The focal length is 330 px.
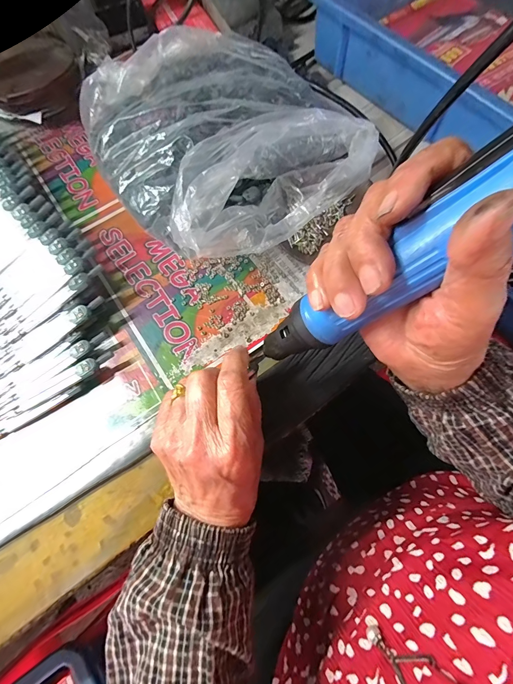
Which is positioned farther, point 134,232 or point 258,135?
point 134,232

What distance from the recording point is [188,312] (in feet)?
1.034

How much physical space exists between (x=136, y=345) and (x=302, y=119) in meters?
0.269

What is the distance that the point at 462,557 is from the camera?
221 mm

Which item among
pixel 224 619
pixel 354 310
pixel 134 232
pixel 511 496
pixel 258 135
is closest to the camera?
pixel 354 310

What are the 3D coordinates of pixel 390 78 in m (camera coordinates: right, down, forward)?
(0.153, -0.300, 0.372)

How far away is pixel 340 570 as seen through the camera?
30.2 centimetres

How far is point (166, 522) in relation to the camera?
0.224 metres

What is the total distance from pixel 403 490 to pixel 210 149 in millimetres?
405

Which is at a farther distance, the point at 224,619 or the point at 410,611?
the point at 410,611

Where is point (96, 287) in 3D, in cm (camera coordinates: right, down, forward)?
(-16.1, -5.5, 32.9)

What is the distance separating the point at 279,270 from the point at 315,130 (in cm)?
15.2

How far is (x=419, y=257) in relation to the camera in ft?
0.458

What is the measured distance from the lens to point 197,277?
329 mm

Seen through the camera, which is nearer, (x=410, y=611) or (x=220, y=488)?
(x=220, y=488)

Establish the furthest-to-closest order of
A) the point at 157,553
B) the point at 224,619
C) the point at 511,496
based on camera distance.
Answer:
the point at 511,496, the point at 157,553, the point at 224,619

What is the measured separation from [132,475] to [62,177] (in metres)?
0.349

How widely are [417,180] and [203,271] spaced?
234 mm

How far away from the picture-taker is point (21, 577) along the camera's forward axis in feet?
0.793

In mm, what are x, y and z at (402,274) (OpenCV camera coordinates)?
(65, -30, 145)

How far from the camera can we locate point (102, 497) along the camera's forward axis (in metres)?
0.259

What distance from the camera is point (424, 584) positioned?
22.7cm

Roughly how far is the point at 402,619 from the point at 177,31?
21.31 inches
